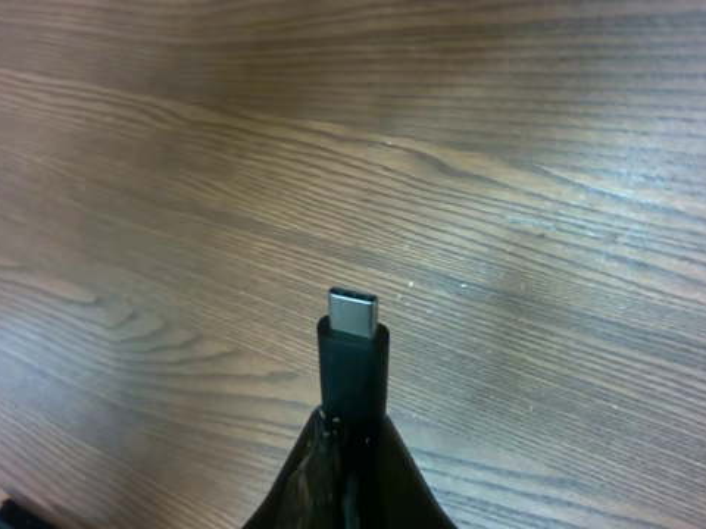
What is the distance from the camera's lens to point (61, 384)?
40.2 centimetres

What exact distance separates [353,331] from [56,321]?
406 mm

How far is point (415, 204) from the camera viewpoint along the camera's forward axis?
28.9 centimetres

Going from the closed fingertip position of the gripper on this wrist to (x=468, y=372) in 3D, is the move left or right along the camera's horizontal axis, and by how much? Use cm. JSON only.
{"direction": "right", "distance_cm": 6.6}

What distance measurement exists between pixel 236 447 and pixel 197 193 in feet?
0.603

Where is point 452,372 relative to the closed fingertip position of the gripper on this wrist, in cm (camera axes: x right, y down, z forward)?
(5.7, 3.0, 18.8)

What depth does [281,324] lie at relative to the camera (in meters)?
0.324

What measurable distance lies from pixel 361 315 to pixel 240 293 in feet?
0.881

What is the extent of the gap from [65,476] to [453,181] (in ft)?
1.296

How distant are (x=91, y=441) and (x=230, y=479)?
13.4 cm

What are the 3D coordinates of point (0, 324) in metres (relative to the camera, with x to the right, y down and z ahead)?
(-0.313, 0.053, 0.427)

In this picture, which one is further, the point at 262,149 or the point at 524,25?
the point at 262,149

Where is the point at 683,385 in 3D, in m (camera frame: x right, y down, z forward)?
(0.170, 0.062, 0.240)

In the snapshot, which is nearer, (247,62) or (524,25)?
(524,25)

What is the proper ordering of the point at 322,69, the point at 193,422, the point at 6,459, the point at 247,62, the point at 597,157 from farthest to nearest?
1. the point at 6,459
2. the point at 193,422
3. the point at 247,62
4. the point at 322,69
5. the point at 597,157

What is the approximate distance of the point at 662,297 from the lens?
9.56 inches

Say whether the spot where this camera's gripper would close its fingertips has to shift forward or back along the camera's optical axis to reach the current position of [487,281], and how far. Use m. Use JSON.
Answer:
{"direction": "forward", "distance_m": 0.180}

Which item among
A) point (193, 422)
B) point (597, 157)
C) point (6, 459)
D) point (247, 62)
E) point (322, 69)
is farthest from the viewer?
point (6, 459)

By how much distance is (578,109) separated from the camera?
25.6cm

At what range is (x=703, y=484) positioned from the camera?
0.780 feet

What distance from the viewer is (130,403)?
1.229 ft

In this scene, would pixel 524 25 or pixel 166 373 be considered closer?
pixel 524 25

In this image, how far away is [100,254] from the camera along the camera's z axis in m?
0.382

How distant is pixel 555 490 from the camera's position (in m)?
0.263

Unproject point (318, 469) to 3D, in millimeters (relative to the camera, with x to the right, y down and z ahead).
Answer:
(-5, 29, 68)

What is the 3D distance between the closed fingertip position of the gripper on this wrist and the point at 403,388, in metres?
0.206

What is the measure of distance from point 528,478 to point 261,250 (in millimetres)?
218
